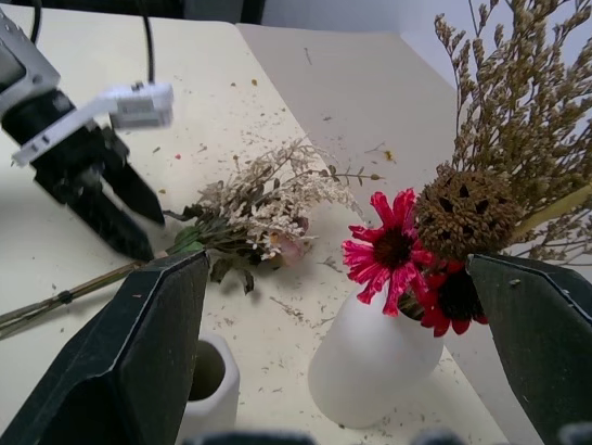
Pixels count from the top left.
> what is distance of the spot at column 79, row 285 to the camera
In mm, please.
349 millimetres
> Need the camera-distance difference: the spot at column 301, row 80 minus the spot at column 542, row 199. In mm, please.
545 millimetres
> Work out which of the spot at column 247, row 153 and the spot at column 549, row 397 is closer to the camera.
the spot at column 549, row 397
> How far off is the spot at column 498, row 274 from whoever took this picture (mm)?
91 millimetres
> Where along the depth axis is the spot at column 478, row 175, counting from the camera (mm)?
156 millimetres
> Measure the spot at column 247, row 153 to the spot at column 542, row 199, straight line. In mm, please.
416 millimetres
